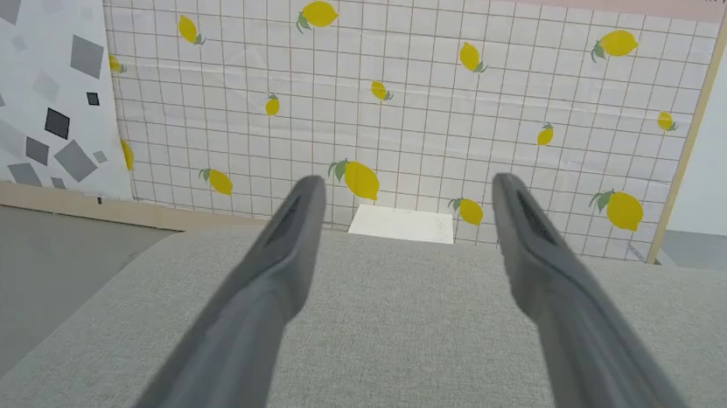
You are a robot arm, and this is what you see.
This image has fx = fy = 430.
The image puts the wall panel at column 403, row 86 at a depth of 87 centimeters.
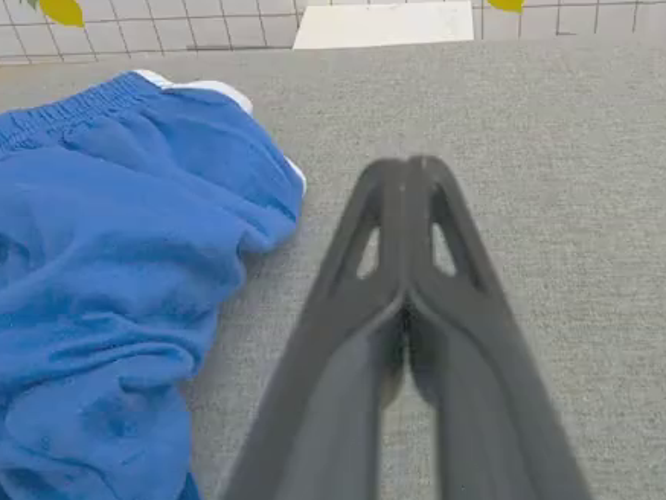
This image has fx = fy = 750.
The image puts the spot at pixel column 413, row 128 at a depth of 37 centimeters.
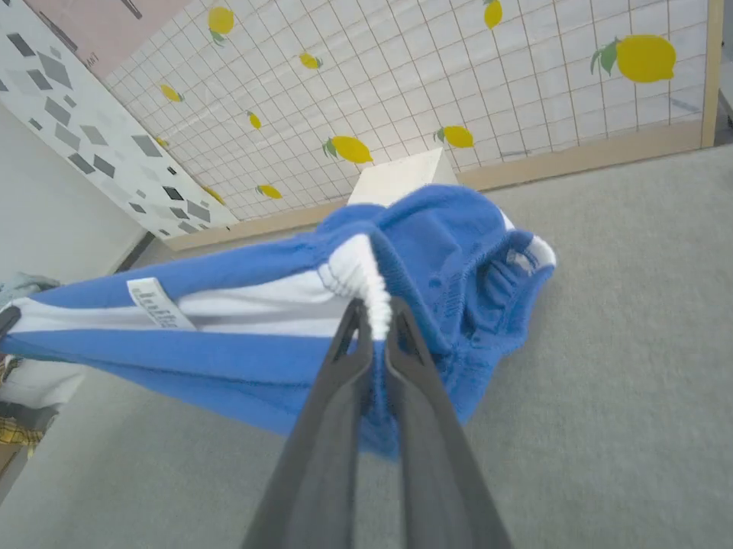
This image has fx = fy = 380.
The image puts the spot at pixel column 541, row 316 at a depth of 22 centimeters.
